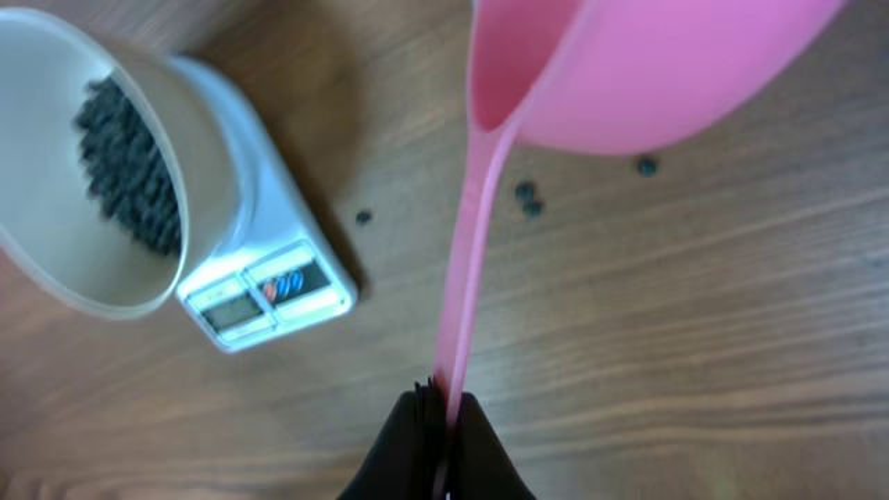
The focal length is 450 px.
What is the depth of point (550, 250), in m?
0.285
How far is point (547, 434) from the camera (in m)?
0.339
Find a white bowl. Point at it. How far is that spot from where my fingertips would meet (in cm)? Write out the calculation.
Where the fingertips would meet: pixel (438, 414), depth ≈ 9.5 cm
White bowl: pixel (97, 270), depth ≈ 30.9 cm
Ahead = object depth - fingertip depth = 30.9 - 9.5 = 21.4 cm
Right of the fingertips ≈ -23.7 cm
Down from the fingertips ≈ -2.1 cm
Straight-line distance = sqrt(ahead^2 + right^2 + down^2) = sqrt(21.4^2 + (-23.7)^2 + (-2.1)^2) = 32.0 cm
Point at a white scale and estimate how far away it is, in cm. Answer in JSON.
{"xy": [272, 285], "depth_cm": 34.0}
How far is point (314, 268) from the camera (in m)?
0.321
